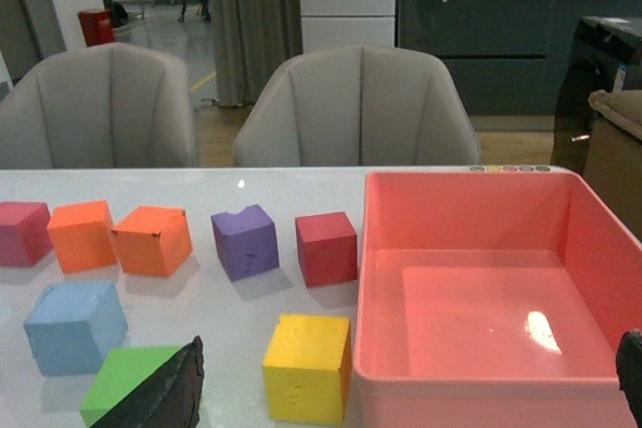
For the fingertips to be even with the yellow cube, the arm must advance 196 mm.
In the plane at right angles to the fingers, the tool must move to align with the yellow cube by 39 mm left and 200 mm down.
